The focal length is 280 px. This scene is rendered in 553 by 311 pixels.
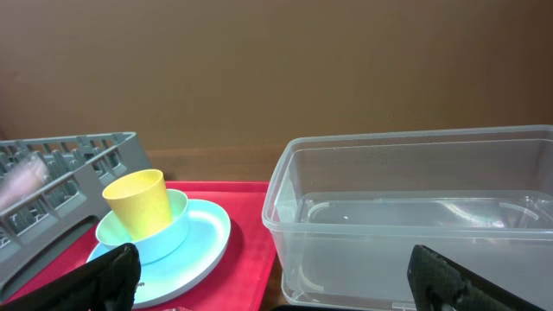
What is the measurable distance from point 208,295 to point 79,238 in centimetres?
24.7

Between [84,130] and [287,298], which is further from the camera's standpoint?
[84,130]

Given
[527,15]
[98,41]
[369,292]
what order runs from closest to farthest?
[369,292]
[527,15]
[98,41]

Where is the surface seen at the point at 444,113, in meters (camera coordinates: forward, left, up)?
(0.534, -0.327, 0.078)

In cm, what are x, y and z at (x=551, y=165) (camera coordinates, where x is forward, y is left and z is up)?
(31.2, -31.2, -1.2)

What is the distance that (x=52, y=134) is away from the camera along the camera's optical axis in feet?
2.579

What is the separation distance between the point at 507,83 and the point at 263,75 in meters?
0.444

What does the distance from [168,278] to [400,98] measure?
0.495 m

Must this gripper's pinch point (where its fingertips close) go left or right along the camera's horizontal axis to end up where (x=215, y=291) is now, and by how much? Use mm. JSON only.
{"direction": "left", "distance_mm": 63}

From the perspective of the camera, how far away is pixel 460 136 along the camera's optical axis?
0.331m

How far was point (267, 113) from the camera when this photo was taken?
0.614 m

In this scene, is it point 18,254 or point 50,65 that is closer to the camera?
point 18,254

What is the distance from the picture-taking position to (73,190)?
0.418m

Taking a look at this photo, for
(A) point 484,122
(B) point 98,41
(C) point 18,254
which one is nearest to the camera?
(C) point 18,254

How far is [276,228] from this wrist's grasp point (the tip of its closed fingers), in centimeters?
14.5

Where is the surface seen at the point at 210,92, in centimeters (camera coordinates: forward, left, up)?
(62.1, 14.1, 13.6)

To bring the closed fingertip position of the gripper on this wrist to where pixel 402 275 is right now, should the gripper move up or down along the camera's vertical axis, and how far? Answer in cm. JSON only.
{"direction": "down", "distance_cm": 7.1}

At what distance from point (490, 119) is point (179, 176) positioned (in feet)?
1.998

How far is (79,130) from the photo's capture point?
75.7 cm

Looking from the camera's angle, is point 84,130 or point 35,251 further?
point 84,130

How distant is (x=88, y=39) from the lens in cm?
62.5

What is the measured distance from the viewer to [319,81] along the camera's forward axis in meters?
0.558

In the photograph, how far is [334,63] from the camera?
1.760 ft

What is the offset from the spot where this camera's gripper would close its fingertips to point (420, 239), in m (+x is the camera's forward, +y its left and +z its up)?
(0.123, -0.115, -0.032)

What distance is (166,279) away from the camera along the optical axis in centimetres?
32.0

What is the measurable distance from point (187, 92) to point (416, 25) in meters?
0.475

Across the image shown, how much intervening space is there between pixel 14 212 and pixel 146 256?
17.4 cm
